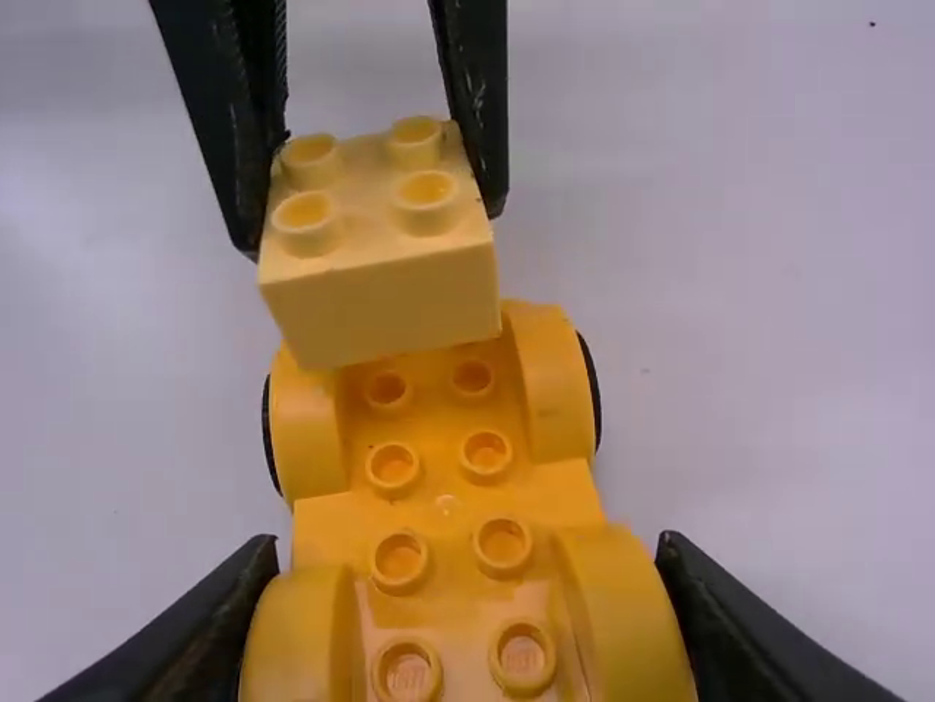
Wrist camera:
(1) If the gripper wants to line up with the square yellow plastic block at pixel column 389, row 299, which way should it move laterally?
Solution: left
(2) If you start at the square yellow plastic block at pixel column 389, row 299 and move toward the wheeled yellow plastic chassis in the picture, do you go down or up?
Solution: down
